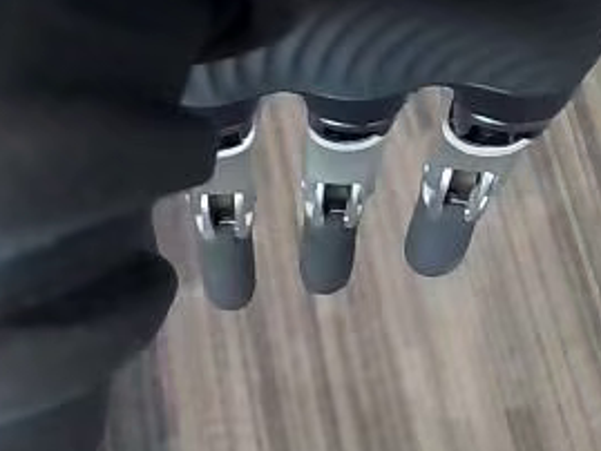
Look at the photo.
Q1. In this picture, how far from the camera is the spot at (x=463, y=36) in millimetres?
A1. 85mm

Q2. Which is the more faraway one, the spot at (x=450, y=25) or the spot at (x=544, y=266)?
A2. the spot at (x=544, y=266)

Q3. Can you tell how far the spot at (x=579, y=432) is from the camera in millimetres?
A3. 475mm

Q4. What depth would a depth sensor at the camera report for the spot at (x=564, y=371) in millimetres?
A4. 492mm

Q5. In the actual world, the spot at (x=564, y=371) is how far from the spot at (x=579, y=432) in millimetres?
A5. 44mm

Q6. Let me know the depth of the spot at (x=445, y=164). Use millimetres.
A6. 150mm

